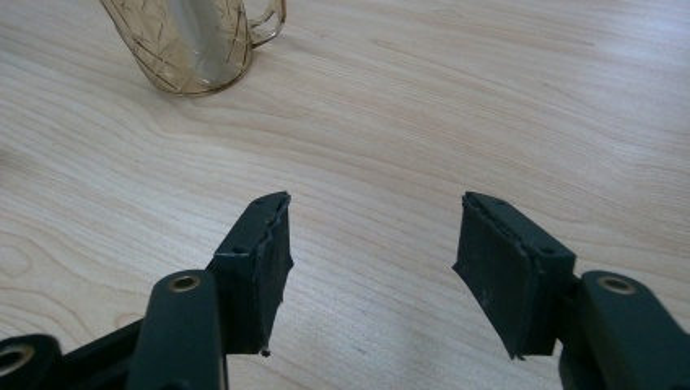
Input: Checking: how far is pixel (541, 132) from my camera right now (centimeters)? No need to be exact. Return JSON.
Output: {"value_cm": 20}
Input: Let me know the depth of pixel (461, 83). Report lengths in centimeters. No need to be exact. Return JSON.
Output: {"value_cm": 22}
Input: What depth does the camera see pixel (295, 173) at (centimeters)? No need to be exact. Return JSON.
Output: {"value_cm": 19}
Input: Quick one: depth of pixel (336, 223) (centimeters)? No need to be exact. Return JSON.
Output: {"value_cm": 17}
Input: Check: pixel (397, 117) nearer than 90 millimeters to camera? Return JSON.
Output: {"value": false}
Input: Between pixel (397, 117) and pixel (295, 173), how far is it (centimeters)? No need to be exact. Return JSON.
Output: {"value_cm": 7}
